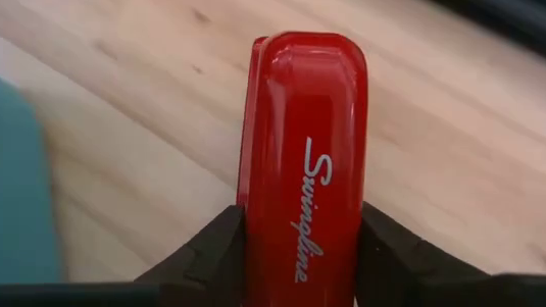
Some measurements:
From where the picture was taken, point x=154, y=200 is about 16.8 centimeters away.
Point x=356, y=187 lies at roughly 8.7 centimeters from the camera.
From the lens, point x=492, y=192 is about 15.8 centimeters away.
The distance between the lens and point x=162, y=249 is 16.5 centimeters.
